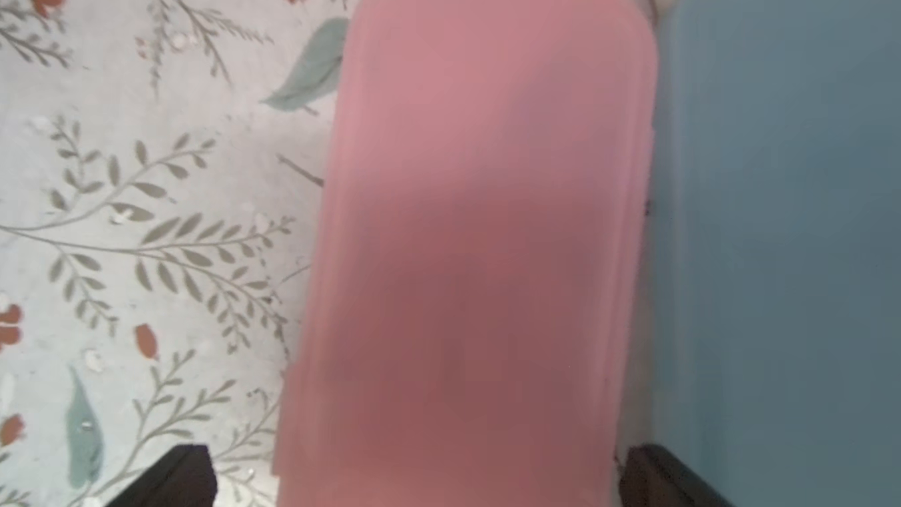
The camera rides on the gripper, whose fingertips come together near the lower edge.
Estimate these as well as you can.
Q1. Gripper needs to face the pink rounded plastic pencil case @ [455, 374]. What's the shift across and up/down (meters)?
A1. right 0.009 m; up 0.001 m

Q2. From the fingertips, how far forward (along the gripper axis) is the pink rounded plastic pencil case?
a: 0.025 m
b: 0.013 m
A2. a

